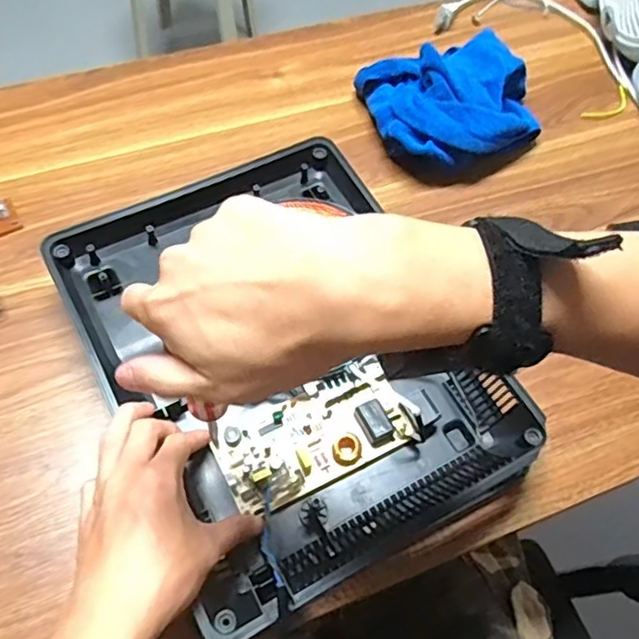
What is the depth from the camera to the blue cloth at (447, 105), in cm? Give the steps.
Edges: (373, 123), (526, 67)
Physical size across the line of sight ≈ 16.7 cm
Size in the image = √((526 − 373)² + (123 − 67)²) = 163 px
Focal length ≈ 620 px
Distance = focal length × physical size ÷ size in the image = 620 × 16.7 ÷ 163 = 63.5 cm
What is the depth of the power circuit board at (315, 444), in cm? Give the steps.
Edges: (230, 491), (417, 406)
Physical size across the line of sight ≈ 15.4 cm
Size in the image = √((417 − 230)² + (491 − 406)²) = 205 px
Distance = focal length × physical size ÷ size in the image = 620 × 15.4 ÷ 205 = 46.6 cm
